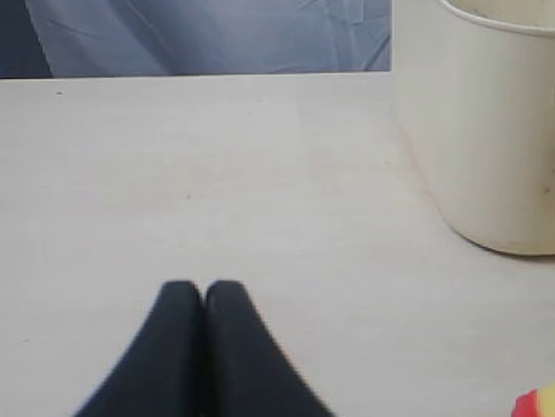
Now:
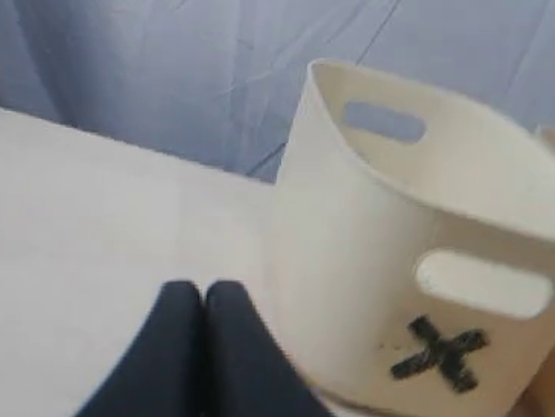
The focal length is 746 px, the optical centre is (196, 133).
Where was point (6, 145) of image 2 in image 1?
[122, 109]
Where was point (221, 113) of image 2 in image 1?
[319, 17]
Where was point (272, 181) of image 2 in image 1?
[388, 68]
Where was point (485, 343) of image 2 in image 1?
out of view
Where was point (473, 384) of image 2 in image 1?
out of view
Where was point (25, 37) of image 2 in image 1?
[110, 6]
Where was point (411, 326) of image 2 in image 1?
out of view
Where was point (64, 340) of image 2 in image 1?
[226, 269]
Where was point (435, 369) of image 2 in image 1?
out of view
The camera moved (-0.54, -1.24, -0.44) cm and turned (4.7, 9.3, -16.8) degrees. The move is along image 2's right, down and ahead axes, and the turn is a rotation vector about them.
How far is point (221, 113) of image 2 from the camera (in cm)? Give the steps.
In image 1: (319, 17)
Lens distortion: small
With the camera's turn undone = (319, 17) rotated by (-4.7, -9.3, 16.8) degrees = (217, 102)
Shift in y = 102 - 113 = -11 px
Pixels from centre = 102 - 133 = -31 px
Depth = (focal length * move down - pixels from centre * move ahead) / shift = (746 * (-1.24) - (-31) * (-0.44)) / (-11) = (-925.04 - 13.64) / (-11) = -938.68 / (-11) = 85.3 cm
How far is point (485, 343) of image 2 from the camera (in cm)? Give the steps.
In image 1: out of view, so can't triangulate
Estimated depth ~ 43.0 cm
